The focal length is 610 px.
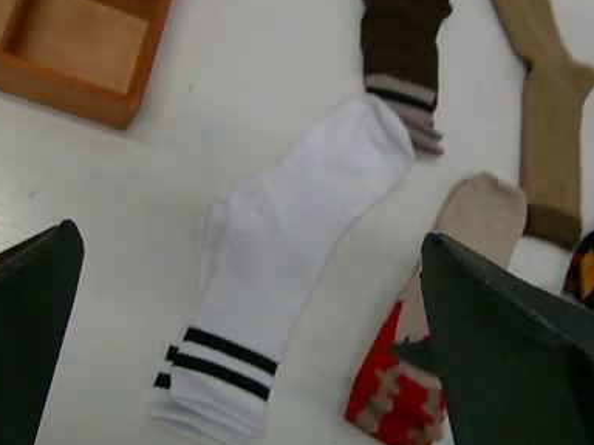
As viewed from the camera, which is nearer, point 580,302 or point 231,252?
point 231,252

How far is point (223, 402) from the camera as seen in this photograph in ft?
1.384

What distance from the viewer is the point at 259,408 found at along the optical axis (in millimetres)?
432

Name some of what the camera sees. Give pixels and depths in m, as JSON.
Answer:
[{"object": "beige sock", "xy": [477, 217], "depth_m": 0.537}]

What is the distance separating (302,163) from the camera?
0.473 metres

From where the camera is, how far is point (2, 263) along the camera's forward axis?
0.375ft

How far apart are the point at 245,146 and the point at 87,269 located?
147 mm

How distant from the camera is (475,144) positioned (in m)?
0.565

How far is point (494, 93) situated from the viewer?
1.926 feet

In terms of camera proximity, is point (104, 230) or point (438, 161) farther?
point (438, 161)

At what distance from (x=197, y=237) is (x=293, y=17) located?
0.204m

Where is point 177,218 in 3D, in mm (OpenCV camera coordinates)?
(-85, -3, 426)

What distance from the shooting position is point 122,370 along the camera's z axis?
0.396 m

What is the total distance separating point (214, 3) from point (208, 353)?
0.266 m

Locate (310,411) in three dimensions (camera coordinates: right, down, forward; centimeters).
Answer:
(0.9, 13.6, 45.0)

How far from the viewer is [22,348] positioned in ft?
0.382

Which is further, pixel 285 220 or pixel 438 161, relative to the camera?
pixel 438 161

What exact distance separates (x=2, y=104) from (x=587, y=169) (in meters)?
0.551
